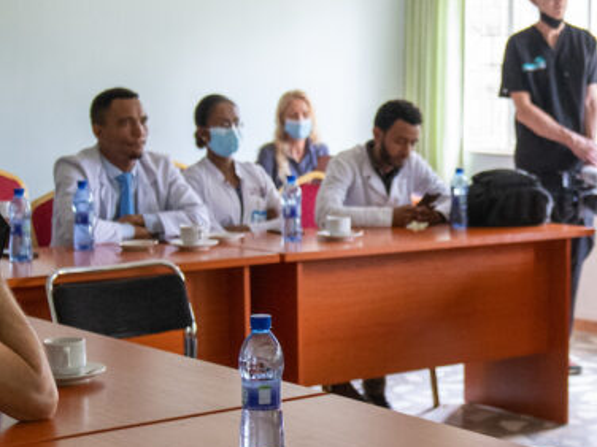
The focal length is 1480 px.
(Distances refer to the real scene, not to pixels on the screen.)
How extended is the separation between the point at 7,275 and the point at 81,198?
1.04 meters

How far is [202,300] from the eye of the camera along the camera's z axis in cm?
487

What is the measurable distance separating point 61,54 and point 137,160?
79.3 inches

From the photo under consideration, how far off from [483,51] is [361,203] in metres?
2.72

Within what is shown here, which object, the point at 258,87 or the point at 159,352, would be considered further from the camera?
the point at 258,87

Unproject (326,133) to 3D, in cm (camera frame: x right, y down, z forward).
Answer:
(17, -50, 839)

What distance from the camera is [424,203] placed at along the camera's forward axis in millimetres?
5684

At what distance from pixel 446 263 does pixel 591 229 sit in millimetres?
757

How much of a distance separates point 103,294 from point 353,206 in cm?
205

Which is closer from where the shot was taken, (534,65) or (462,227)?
(462,227)

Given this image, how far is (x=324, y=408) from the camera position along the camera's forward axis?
272 centimetres

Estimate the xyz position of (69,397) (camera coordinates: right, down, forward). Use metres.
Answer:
(-0.41, 0.33, 2.90)

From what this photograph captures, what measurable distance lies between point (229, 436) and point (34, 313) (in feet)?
6.71

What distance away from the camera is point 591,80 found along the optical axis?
6.73m

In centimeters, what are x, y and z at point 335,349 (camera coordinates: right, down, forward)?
(13, 43, 509)

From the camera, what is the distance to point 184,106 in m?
7.90

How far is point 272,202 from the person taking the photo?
6120 mm

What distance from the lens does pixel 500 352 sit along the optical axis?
552 centimetres

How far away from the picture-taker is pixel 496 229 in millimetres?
5617

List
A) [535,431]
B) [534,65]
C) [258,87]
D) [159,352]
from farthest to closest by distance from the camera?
1. [258,87]
2. [534,65]
3. [535,431]
4. [159,352]

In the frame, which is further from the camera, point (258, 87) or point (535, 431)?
point (258, 87)

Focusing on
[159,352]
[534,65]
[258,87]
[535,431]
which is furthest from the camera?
[258,87]

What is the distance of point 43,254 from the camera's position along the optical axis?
4964 mm
